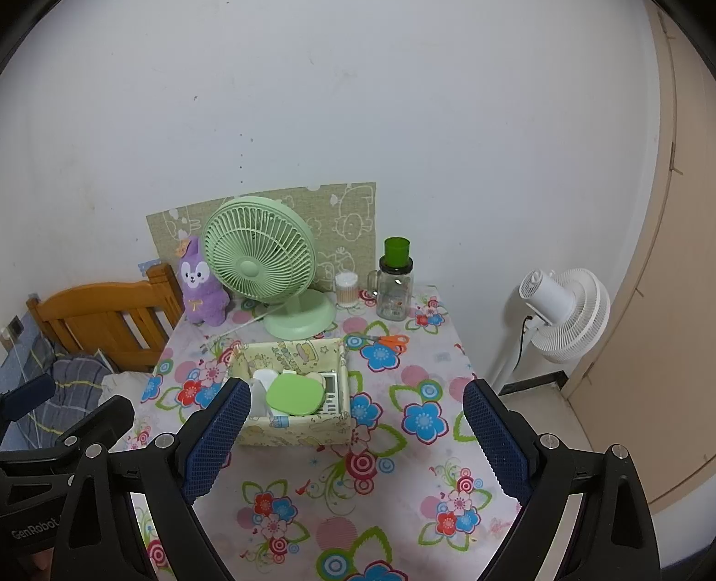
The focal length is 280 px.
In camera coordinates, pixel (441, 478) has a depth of 35 centimeters.
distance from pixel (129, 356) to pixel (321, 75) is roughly 111 centimeters
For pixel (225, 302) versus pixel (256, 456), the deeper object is pixel (225, 302).
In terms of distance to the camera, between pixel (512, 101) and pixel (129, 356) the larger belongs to pixel (129, 356).
